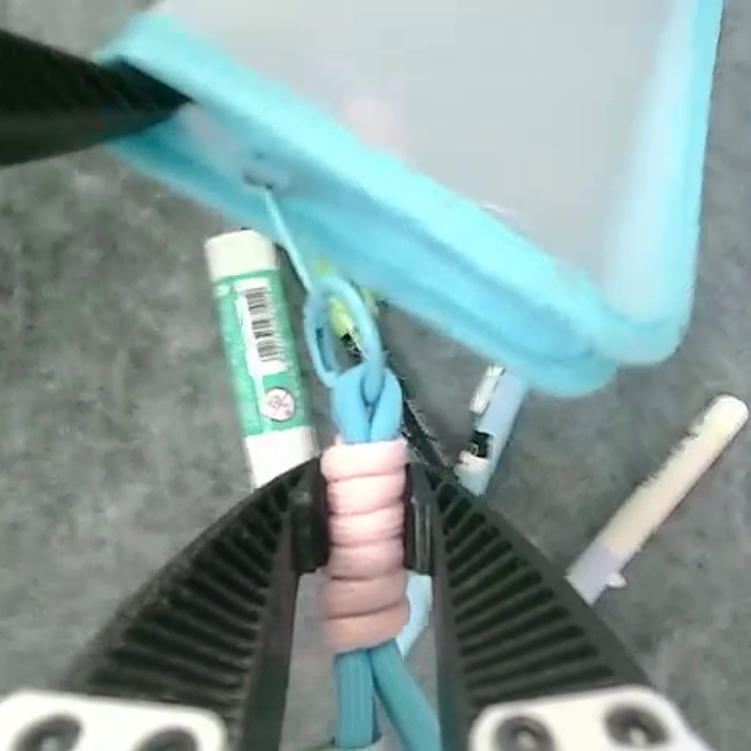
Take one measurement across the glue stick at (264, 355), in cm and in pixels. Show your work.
True size ≈ 2.0 cm
Edge pixels: (228, 363), (294, 350)
Apparent size = √((294 − 228)² + (363 − 350)²) = 67 px
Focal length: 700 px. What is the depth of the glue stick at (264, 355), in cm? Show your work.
Depth = focal length × true size / apparent size = 700 × 2.0 / 67 = 20.9 cm
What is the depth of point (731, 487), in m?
0.26
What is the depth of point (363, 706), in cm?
12.0
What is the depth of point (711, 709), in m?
0.25
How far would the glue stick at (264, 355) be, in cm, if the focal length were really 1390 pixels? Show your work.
Depth = focal length × true size / apparent size = 1390 × 2.0 / 67 = 41.5 cm
